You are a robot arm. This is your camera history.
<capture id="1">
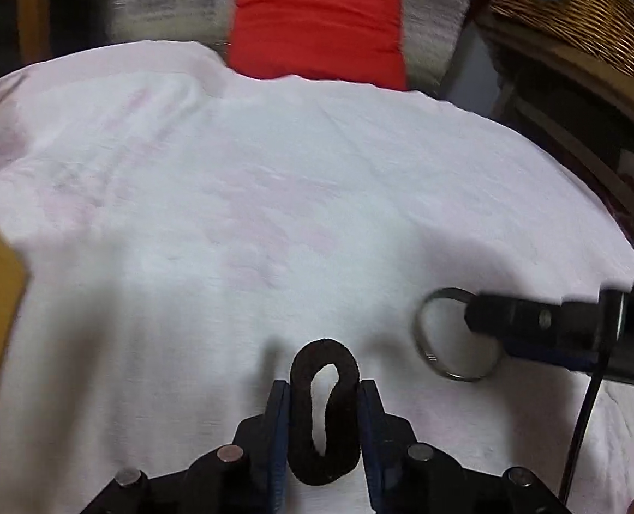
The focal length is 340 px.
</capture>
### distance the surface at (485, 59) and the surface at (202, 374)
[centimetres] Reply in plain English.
In the real scene, the surface at (485, 59) and the surface at (202, 374) are separated by 115.8 cm, point to point.

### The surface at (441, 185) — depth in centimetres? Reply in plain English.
As far as I can tell, the surface at (441, 185) is 30.6 cm from the camera.

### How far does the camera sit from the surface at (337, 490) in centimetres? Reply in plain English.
Measured from the camera, the surface at (337, 490) is 11.7 cm away.

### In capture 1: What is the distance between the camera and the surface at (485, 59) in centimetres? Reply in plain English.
The camera is separated from the surface at (485, 59) by 84.5 cm.

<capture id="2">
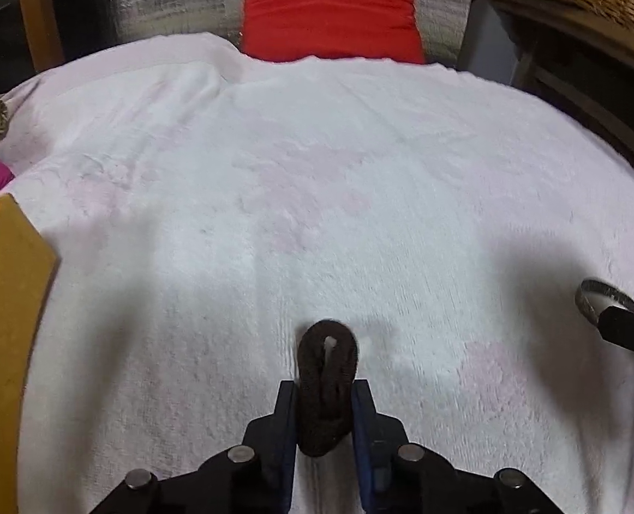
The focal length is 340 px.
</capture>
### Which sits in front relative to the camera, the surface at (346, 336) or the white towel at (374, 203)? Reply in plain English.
Measured from the camera, the closer of the surface at (346, 336) and the white towel at (374, 203) is the surface at (346, 336).

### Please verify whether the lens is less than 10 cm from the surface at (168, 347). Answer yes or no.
no

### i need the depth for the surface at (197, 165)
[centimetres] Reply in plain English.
The scene depth at the surface at (197, 165) is 25.2 cm.

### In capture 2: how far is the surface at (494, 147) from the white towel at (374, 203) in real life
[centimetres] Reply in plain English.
The white towel at (374, 203) and the surface at (494, 147) are 18.3 cm apart.

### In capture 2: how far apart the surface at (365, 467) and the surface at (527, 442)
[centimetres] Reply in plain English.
A string stretched from the surface at (365, 467) to the surface at (527, 442) would measure 9.9 cm.

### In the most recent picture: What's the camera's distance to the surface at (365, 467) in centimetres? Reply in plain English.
The camera sees the surface at (365, 467) at a depth of 7.3 cm.

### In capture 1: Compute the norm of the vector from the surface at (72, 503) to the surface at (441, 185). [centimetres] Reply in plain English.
Taking depth into account, the surface at (72, 503) and the surface at (441, 185) are 36.4 cm apart.

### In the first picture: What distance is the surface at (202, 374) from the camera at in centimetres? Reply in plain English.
The surface at (202, 374) appears at a camera distance of 14.8 cm.

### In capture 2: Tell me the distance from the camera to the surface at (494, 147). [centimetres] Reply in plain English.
Measured from the camera, the surface at (494, 147) is 29.8 cm away.

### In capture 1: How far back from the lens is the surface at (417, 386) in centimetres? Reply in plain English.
The surface at (417, 386) has a depth from the camera of 15.7 cm.

